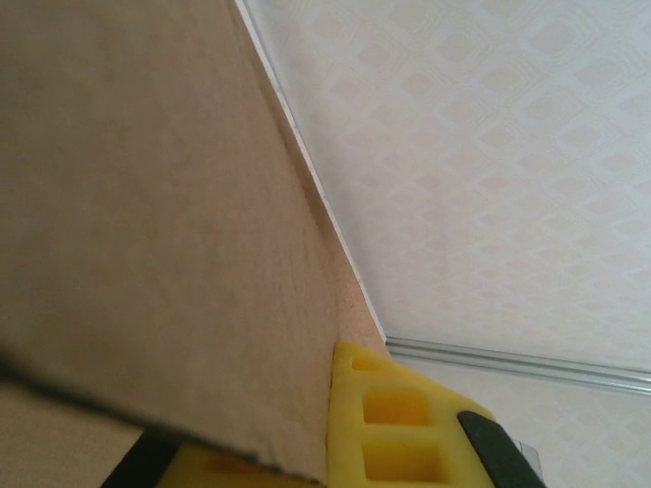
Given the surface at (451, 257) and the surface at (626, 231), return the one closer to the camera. surface at (626, 231)
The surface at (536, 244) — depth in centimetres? 49.5
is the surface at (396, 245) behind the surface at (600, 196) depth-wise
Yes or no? yes
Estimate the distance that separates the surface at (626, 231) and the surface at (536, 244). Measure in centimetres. 9.2
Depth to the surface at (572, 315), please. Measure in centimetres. 60.8
